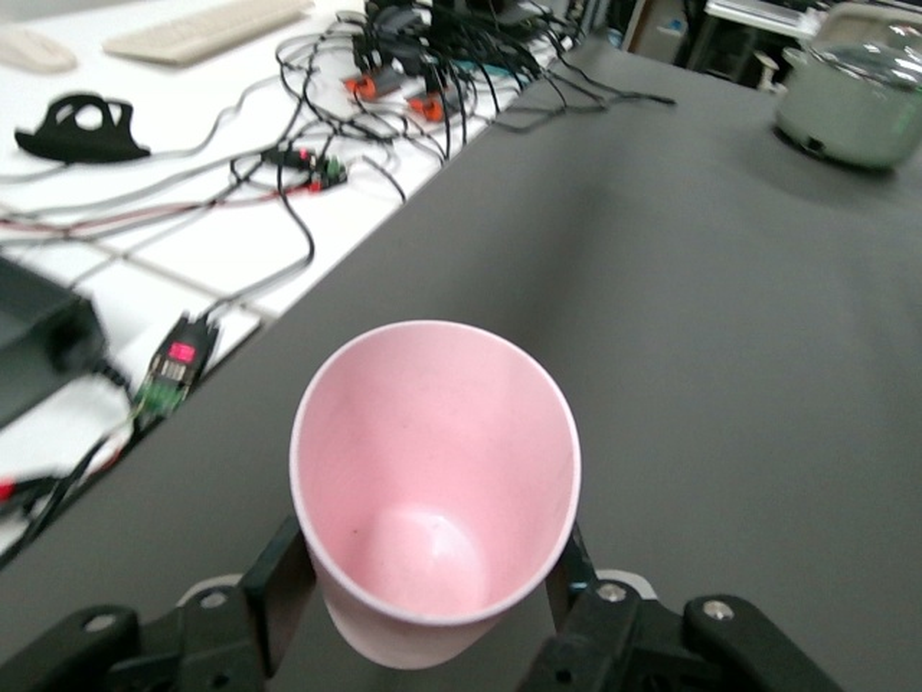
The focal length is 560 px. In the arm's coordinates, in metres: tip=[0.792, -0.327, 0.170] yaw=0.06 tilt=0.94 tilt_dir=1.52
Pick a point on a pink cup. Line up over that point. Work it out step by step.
Pink cup: at (432, 476)
Where the gripper would land: (425, 590)
Gap right in the image ≈ 0.000 m
Gap up in the image ≈ 0.028 m
Image right, in the arm's axes = (cos(yaw), sin(yaw)) = (cos(0.06), sin(0.06)) = (0.998, 0.060)
Image up, in the arm's axes = (-sin(yaw), cos(yaw)) = (-0.060, 0.998)
Move = gap right × image right + gap up × image up = 0.000 × (0.998, 0.060) + 0.028 × (-0.060, 0.998) = (-0.002, 0.028) m
New position = tip + move = (0.792, -0.327) + (-0.002, 0.028) = (0.790, -0.299) m
Distance to move = √((-0.002)² + 0.028²) = 0.028 m
Lined up before moving (within 0.02 m)? 0.028 ≥ 0.02, so no
